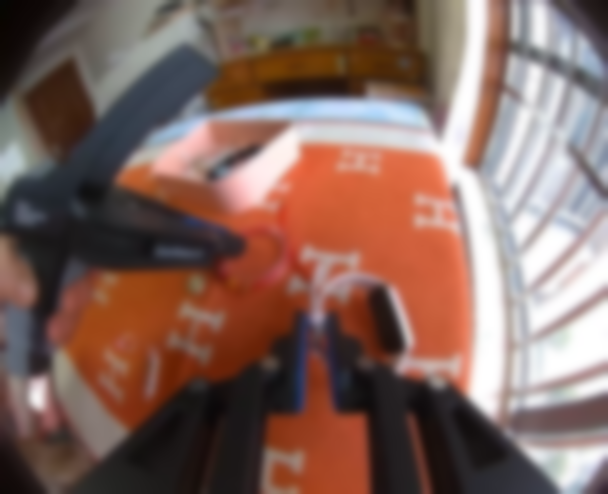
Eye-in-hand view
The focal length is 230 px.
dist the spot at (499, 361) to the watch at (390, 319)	512 mm
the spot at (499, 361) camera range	384 mm
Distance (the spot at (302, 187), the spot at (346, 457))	237 mm
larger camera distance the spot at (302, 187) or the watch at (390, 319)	The spot at (302, 187)
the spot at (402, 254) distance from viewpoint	175 mm
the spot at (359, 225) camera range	197 mm
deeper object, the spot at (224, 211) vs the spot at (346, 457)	The spot at (224, 211)
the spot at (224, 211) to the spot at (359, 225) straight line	132 mm
